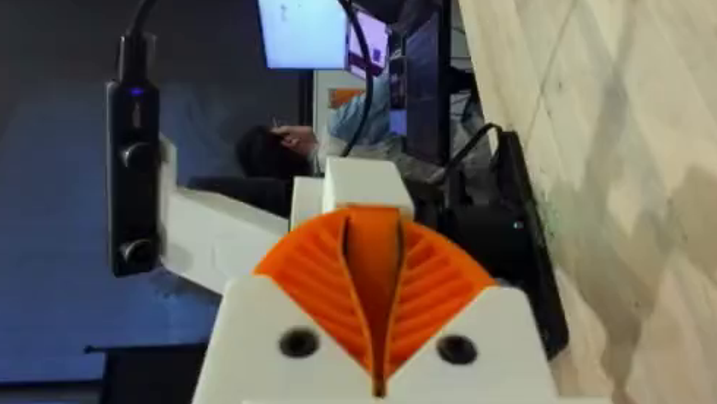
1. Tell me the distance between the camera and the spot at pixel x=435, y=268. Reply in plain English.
Relative to the camera, the spot at pixel x=435, y=268 sits at a depth of 14.3cm.
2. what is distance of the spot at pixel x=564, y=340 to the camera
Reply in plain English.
The depth of the spot at pixel x=564, y=340 is 38.5cm.
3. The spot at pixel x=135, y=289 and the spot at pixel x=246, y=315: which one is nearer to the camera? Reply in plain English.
The nearer to the camera, of the spot at pixel x=135, y=289 and the spot at pixel x=246, y=315, is the spot at pixel x=246, y=315.
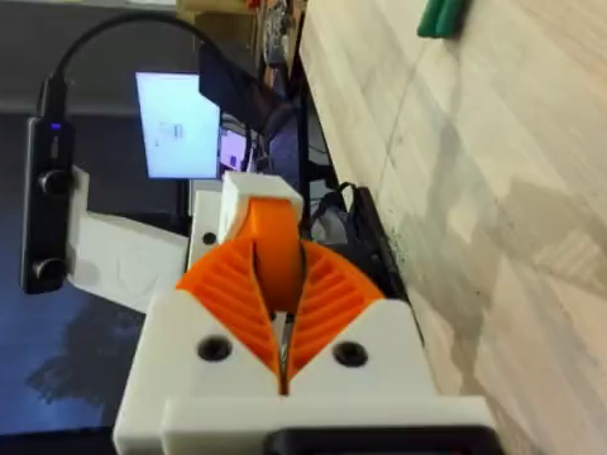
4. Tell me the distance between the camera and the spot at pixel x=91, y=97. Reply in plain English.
Relative to the camera, the spot at pixel x=91, y=97 sits at a depth of 254.2cm.
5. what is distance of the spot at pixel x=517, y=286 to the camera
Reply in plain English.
The depth of the spot at pixel x=517, y=286 is 28.9cm.
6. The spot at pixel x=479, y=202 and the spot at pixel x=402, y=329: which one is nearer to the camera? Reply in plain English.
The nearer to the camera, of the spot at pixel x=479, y=202 and the spot at pixel x=402, y=329, is the spot at pixel x=402, y=329.
